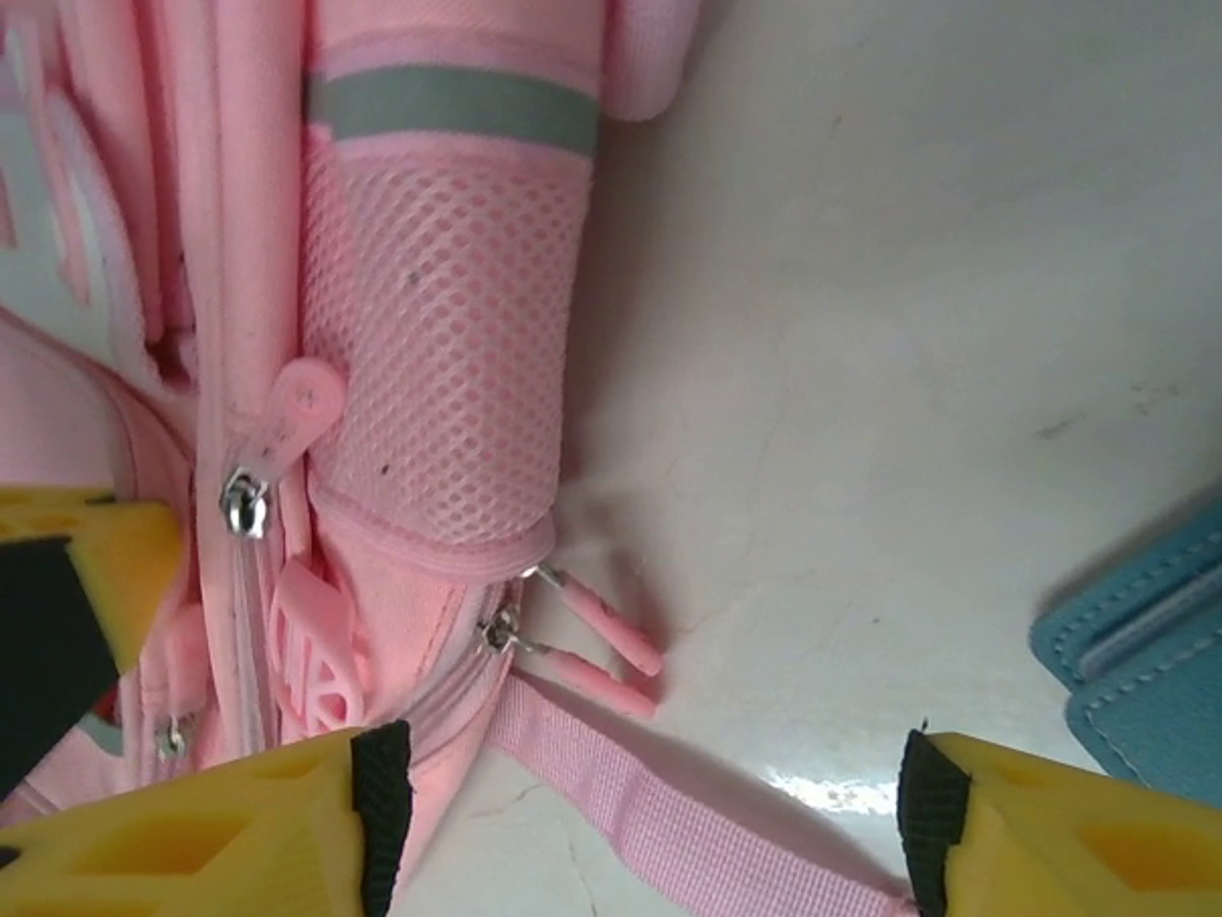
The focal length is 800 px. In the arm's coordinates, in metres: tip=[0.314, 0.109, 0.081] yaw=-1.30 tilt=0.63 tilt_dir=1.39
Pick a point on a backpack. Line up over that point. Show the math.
Backpack: at (294, 215)
Spot straight below the gripper: (847, 605)
Gap right in the picture ≈ -0.087 m
Gap up in the picture ≈ 0.070 m
Picture right, in the arm's axes = (cos(yaw), sin(yaw)) = (cos(-1.30), sin(-1.30)) = (0.267, -0.964)
Picture up, in the arm's axes = (-sin(yaw), cos(yaw)) = (0.964, 0.267)
Move = gap right * picture right + gap up * picture up = -0.087 * (0.267, -0.964) + 0.070 * (0.964, 0.267) = (0.044, 0.103) m
Target = tip + move = (0.314, 0.109) + (0.044, 0.103) = (0.358, 0.212) m
Length of the move = sqrt(0.044^2 + 0.103^2) = 0.112 m
Lined up before moving (within 0.02 m)? 0.112 >= 0.02, so no
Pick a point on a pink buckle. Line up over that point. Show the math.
Pink buckle: at (316, 681)
Spot straight below the gripper: (847, 605)
Gap right in the picture ≈ -0.098 m
Gap up in the picture ≈ -0.024 m
Picture right, in the arm's axes = (cos(yaw), sin(yaw)) = (cos(-1.30), sin(-1.30)) = (0.267, -0.964)
Picture up, in the arm's axes = (-sin(yaw), cos(yaw)) = (0.964, 0.267)
Move = gap right * picture right + gap up * picture up = -0.098 * (0.267, -0.964) + (-0.024) * (0.964, 0.267) = (-0.049, 0.088) m
Target = tip + move = (0.314, 0.109) + (-0.049, 0.088) = (0.265, 0.197) m
Length of the move = sqrt((-0.049)^2 + 0.088^2) = 0.101 m
Lined up before moving (within 0.02 m)? 0.101 >= 0.02, so no
